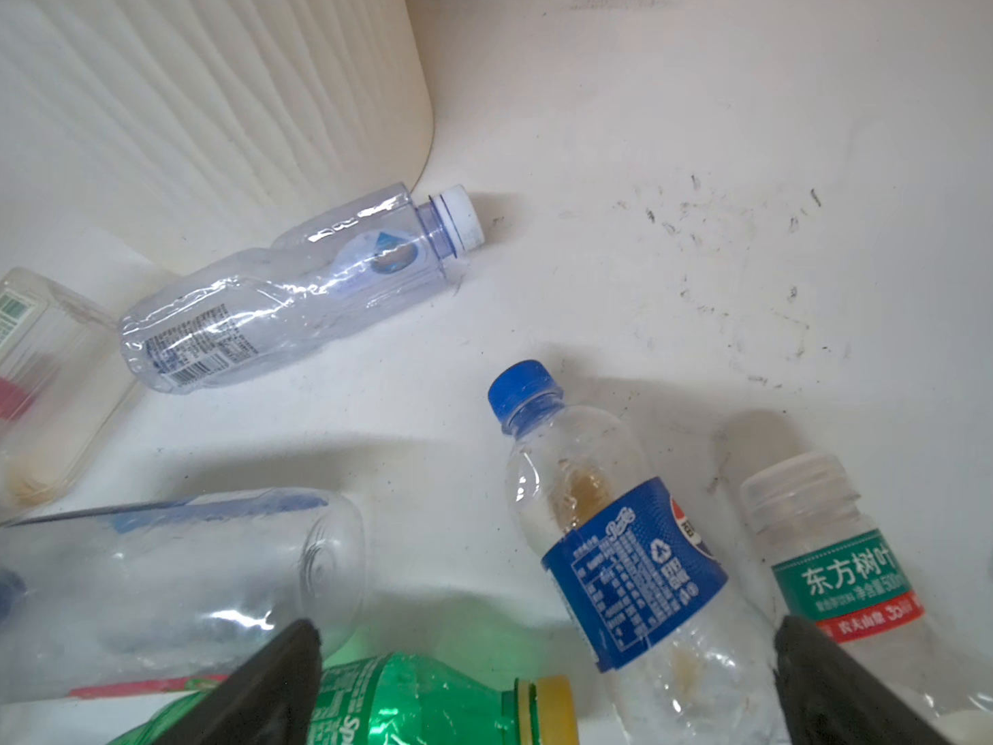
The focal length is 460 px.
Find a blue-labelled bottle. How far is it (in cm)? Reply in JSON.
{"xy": [680, 641], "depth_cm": 14.5}
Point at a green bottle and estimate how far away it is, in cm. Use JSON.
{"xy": [417, 735], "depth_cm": 15.1}
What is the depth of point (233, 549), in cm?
16.8
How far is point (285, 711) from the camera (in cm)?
8.5
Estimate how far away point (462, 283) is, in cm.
27.1
